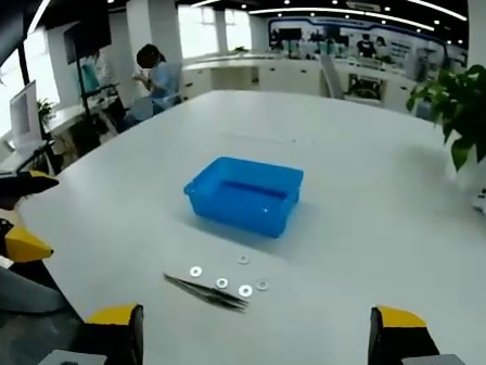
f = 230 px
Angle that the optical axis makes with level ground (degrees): 34 degrees
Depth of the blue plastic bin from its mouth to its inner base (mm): 49mm
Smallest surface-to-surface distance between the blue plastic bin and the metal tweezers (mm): 103mm
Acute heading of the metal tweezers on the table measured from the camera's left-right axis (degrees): 21 degrees
